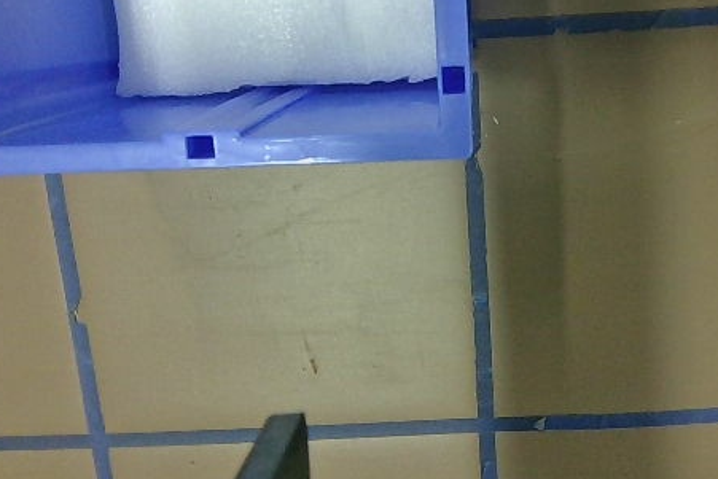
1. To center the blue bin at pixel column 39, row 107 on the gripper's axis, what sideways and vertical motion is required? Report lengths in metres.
left by 0.20 metres, then up by 0.06 metres
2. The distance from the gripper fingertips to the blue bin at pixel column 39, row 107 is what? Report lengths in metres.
0.27 metres
